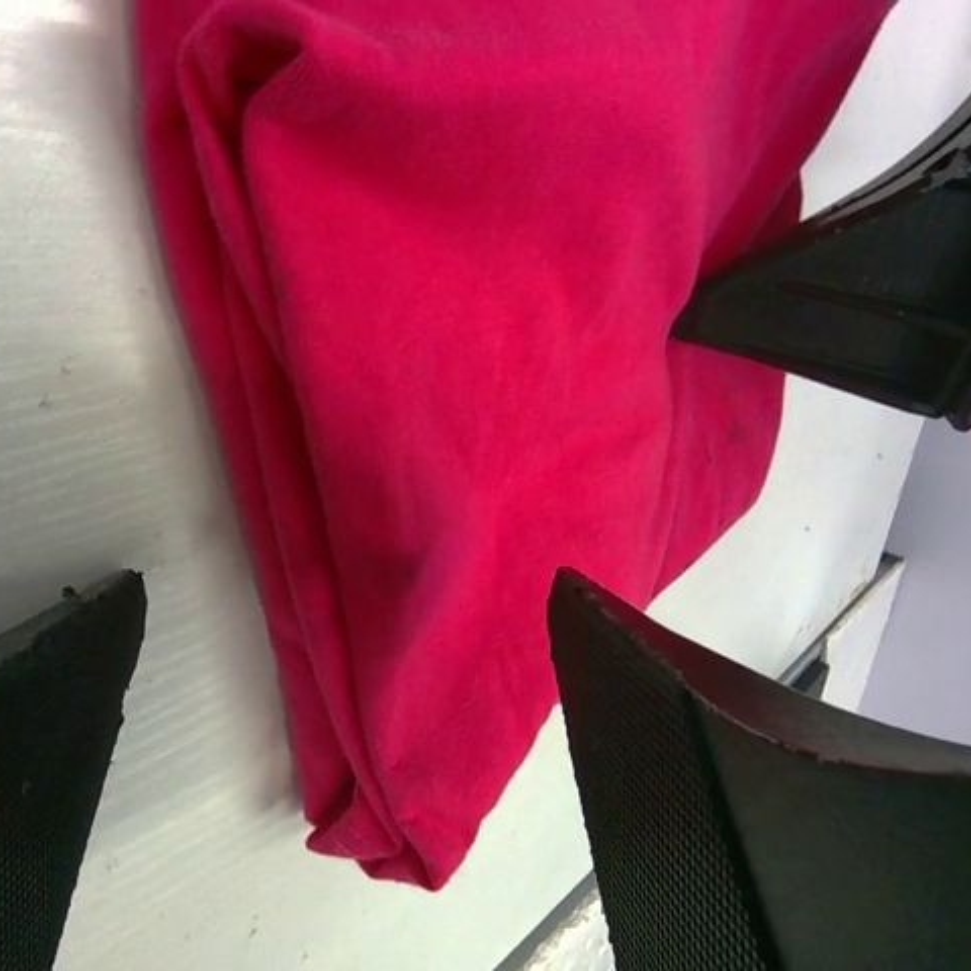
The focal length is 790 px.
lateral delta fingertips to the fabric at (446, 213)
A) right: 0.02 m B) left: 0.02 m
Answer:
A
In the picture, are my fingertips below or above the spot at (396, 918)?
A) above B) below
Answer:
A
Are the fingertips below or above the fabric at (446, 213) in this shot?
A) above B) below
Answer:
B
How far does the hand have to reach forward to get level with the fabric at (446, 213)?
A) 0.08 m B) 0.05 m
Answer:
B
